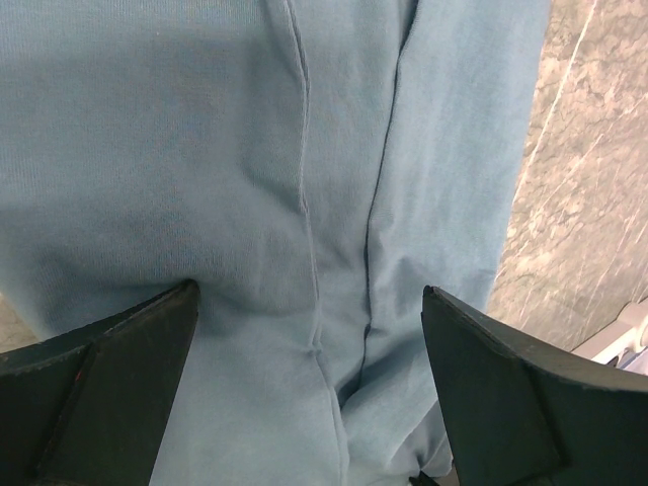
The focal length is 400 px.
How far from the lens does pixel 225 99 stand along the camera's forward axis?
0.139 metres

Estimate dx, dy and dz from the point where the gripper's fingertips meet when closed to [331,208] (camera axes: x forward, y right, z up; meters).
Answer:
(0.030, 0.010, 0.035)

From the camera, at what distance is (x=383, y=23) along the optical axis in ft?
0.531

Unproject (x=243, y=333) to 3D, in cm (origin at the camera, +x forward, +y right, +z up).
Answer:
(17.2, -3.4, -3.8)

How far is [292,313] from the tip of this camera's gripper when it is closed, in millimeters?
36

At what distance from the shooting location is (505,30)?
193mm

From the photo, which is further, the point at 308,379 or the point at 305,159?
the point at 308,379

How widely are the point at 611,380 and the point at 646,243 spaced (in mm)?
509

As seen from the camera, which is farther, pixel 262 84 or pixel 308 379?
pixel 308 379

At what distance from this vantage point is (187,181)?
0.456 feet

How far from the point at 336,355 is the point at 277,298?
5.8cm

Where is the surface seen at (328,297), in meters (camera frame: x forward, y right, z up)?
(0.194, 0.003, -0.025)

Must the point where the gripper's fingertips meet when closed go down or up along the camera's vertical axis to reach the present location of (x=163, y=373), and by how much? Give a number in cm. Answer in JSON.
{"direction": "down", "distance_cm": 2.1}

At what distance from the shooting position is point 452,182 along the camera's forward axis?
212mm

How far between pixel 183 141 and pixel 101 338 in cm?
7.2

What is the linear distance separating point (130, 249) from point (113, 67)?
0.189 feet

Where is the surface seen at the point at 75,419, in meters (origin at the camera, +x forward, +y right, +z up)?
(0.079, -0.050, -0.035)

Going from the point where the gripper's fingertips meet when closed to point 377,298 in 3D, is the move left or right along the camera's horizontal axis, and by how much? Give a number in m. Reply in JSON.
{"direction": "right", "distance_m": 0.035}

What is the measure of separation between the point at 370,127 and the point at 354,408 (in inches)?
6.04

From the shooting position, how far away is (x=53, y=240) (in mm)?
122

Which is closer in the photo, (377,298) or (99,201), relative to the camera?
(99,201)

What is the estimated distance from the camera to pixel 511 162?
8.76 inches

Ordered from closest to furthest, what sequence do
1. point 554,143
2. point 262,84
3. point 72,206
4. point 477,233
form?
point 72,206
point 262,84
point 477,233
point 554,143

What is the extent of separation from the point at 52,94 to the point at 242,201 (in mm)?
67

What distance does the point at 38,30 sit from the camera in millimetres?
105

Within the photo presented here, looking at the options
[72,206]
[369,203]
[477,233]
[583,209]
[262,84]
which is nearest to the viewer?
[72,206]

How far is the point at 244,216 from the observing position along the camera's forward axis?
154 millimetres
